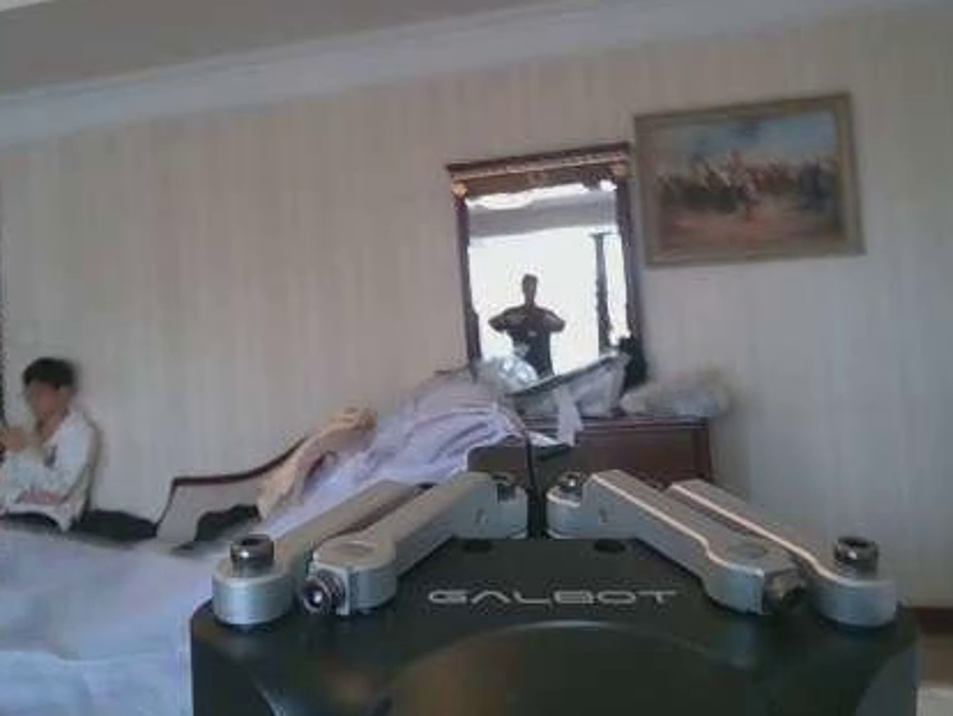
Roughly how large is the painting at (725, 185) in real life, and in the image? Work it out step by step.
Physical span: about 80.7 cm
Opposite edges: (638, 194), (854, 172)
Span in the image = sqrt((854 - 638)^2 + (194 - 172)^2) = 217 px
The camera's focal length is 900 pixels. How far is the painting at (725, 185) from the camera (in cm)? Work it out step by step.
Depth = focal length * physical span / span in the image = 900 * 80.7 / 217 = 334.7 cm
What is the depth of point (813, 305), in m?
3.413
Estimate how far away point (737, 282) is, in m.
3.490
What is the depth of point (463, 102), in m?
3.814
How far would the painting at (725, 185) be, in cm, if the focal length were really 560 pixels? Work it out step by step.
Depth = focal length * physical span / span in the image = 560 * 80.7 / 217 = 208.3 cm
